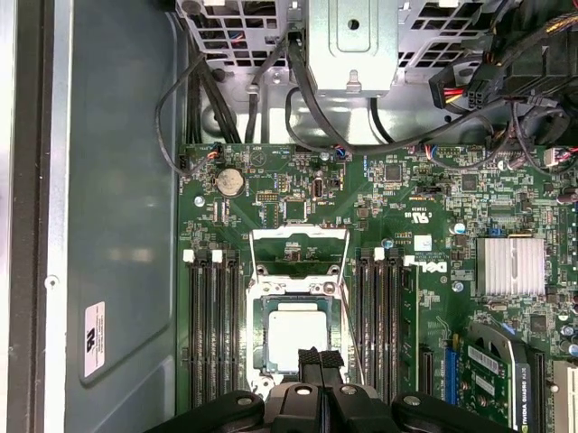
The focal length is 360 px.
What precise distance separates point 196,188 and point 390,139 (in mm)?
153

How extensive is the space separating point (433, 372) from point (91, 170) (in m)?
0.256

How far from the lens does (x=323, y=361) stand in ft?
0.478

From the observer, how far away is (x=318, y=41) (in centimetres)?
19.1

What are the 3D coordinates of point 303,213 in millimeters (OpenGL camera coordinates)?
(11, 6, -269)

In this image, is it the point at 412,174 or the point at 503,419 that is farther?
the point at 412,174

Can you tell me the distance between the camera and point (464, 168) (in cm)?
26.7

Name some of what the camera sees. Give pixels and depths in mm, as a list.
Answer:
- cpu cover (298,233): 268 mm

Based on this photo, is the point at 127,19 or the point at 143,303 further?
the point at 143,303

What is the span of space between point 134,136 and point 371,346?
0.702ft

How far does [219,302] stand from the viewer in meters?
0.264

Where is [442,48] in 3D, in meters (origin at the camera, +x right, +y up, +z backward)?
(0.108, 0.122, -0.248)

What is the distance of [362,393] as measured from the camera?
0.110m

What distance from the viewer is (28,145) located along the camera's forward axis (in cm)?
12.1

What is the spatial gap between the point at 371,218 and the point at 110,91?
0.616 ft

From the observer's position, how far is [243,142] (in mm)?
286

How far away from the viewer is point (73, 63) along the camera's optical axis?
0.410 feet

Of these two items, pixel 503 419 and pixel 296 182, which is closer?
pixel 503 419
